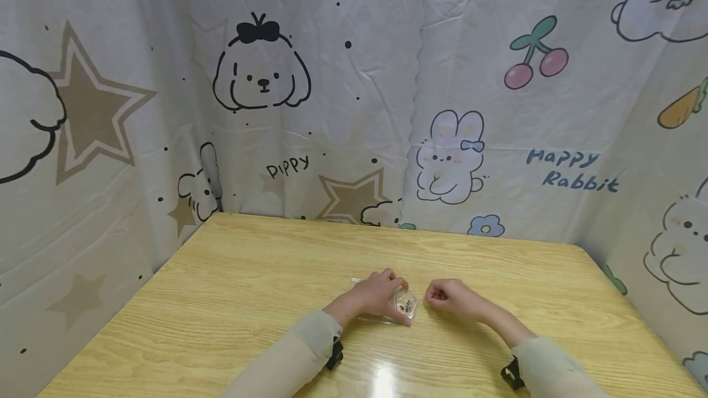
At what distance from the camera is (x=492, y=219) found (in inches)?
27.92

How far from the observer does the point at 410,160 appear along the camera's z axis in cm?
64.6

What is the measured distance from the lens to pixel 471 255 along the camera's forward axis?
660 millimetres

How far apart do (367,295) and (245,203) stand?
47.8 centimetres

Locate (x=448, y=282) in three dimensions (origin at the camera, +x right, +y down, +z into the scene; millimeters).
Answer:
(167, 164, 484)

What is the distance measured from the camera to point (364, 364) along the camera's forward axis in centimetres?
43.7

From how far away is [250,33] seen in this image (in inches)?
20.42

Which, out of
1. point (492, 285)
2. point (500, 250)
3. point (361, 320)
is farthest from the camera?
point (500, 250)

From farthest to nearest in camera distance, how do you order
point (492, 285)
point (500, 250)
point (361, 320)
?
1. point (500, 250)
2. point (492, 285)
3. point (361, 320)

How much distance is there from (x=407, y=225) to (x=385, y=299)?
0.30 metres

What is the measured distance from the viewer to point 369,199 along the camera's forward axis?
27.66 inches

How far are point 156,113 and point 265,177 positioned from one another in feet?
0.89

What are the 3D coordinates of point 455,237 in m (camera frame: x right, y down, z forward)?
(0.267, 0.110, 0.723)

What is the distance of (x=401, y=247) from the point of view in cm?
67.7

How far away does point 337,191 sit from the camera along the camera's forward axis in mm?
698

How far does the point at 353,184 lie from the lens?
2.227ft

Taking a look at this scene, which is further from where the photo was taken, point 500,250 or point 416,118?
point 500,250

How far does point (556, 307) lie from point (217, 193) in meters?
0.86

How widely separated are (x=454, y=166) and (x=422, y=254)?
250mm

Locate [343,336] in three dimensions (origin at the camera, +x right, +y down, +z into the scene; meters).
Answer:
(-0.019, 0.272, 0.488)

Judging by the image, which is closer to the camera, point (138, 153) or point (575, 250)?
point (138, 153)

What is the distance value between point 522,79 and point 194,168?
0.77 m

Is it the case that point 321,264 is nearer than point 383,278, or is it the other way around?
point 383,278
